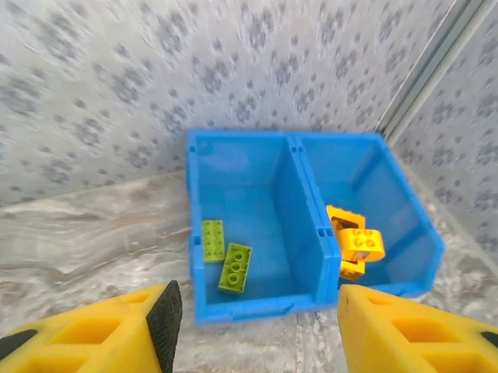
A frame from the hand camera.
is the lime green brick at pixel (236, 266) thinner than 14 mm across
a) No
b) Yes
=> a)
